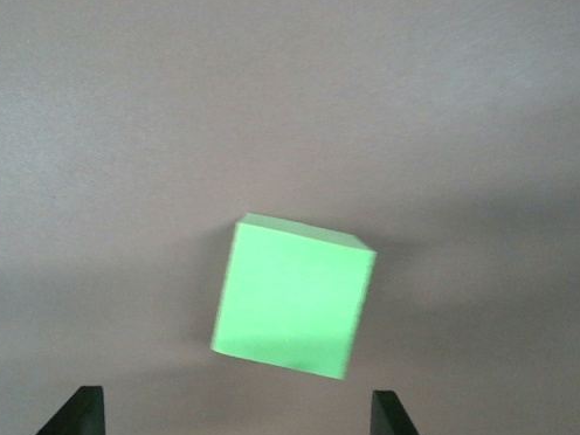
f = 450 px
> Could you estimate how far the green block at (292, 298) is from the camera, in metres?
0.198 metres.
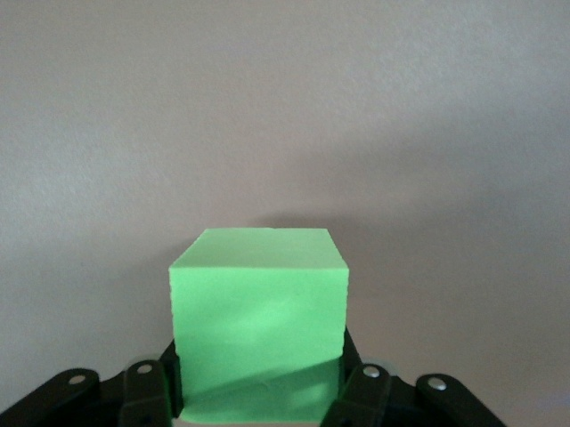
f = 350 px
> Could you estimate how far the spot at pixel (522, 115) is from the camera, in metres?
0.216 metres.
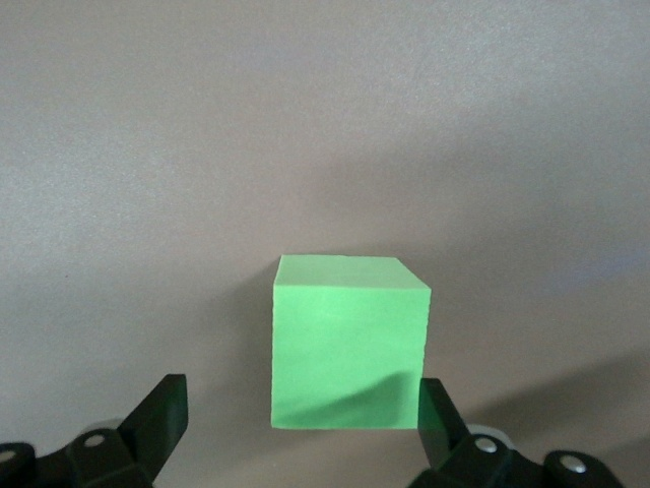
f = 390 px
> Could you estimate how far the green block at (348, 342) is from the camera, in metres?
0.147 metres.
